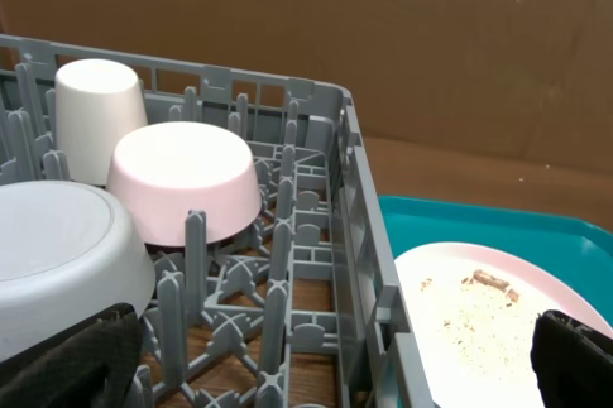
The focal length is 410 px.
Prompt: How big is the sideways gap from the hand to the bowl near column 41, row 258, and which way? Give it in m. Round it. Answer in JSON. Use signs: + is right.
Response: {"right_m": -0.14}

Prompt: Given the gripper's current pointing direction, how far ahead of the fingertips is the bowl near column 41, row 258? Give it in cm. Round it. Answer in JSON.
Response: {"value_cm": 9}

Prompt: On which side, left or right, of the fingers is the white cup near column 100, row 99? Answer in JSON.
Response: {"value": "left"}

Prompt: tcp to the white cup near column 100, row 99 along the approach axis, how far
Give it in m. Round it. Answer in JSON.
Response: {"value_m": 0.23}

